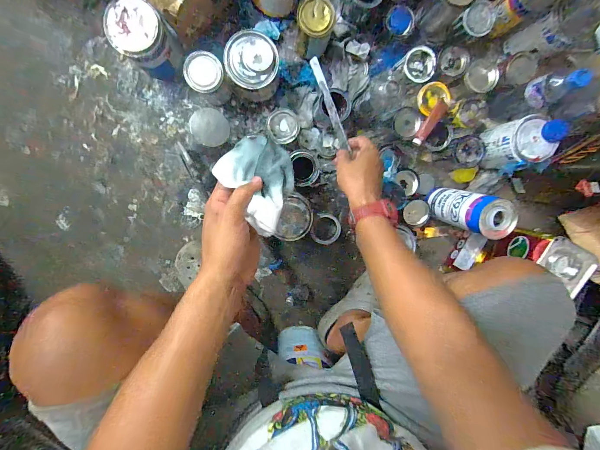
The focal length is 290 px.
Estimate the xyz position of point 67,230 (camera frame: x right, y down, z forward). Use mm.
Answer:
(-569, 13, 708)

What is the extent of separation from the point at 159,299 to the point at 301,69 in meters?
0.58

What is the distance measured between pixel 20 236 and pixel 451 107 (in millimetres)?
1072

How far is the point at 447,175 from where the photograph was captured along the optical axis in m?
0.78

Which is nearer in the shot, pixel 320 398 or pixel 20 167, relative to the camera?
pixel 320 398

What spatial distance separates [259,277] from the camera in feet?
2.49

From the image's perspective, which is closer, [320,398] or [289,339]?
[320,398]

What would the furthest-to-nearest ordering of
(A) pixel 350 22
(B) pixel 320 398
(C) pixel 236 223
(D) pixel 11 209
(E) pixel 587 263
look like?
1. (D) pixel 11 209
2. (A) pixel 350 22
3. (E) pixel 587 263
4. (B) pixel 320 398
5. (C) pixel 236 223

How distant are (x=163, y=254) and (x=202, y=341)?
49.5cm

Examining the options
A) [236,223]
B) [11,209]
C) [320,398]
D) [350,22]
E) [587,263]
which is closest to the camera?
[236,223]

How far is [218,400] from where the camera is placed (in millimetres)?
392

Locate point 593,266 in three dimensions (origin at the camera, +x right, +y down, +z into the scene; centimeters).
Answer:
(53.4, 7.5, 52.6)

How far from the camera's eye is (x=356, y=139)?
1.745 ft

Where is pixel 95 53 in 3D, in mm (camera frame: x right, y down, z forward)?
(-457, -383, 647)

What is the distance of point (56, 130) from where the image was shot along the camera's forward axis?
0.67m

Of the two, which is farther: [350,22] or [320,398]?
[350,22]

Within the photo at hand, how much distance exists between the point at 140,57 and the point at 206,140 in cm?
19.5

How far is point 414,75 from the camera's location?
64.3cm

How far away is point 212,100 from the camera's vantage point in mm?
681

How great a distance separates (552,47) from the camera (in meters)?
0.61

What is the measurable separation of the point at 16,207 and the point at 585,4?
127.6cm

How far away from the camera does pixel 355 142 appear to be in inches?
21.02

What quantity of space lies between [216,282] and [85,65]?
0.67m
